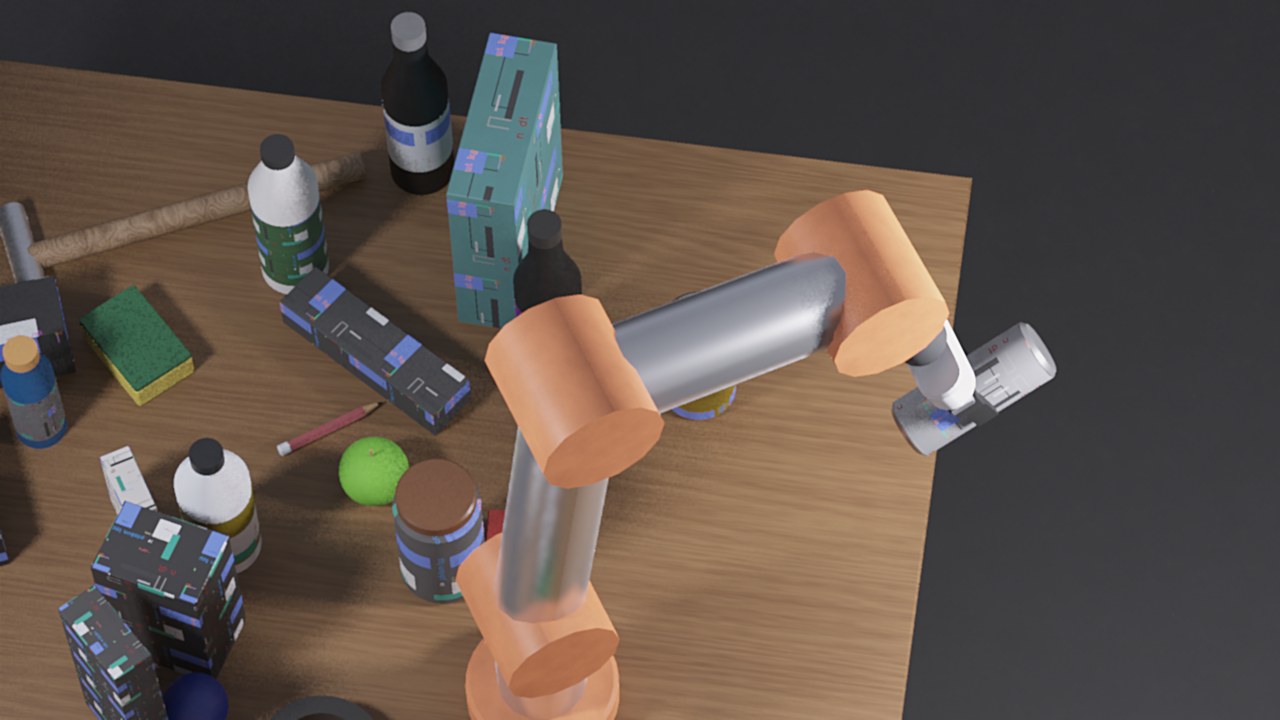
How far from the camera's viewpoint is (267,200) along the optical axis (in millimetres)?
3609

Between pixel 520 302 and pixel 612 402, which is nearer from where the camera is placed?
pixel 612 402

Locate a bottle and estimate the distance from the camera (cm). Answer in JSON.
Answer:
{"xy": [416, 112], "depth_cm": 366.6}

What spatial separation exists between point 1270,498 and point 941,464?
0.352m

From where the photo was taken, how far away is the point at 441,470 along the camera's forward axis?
3.482m

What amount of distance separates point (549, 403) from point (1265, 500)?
1508 mm

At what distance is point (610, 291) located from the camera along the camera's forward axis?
12.245 ft

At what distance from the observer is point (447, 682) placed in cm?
353.7

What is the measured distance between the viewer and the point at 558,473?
3.079 meters

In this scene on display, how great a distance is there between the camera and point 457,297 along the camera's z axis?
144.89 inches

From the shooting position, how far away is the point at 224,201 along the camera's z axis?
3756mm

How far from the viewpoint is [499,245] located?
3586 millimetres

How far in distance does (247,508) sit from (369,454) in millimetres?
128

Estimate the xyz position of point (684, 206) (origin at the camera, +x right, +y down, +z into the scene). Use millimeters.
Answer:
(41, -142, 3777)

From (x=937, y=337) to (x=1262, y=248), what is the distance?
1.306 meters

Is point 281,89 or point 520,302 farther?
point 281,89

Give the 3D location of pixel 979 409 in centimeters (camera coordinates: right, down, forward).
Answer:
(27.9, 4.1, 336.5)

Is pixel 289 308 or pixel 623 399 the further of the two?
pixel 289 308

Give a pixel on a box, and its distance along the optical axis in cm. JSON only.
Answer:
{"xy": [110, 661], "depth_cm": 334.6}
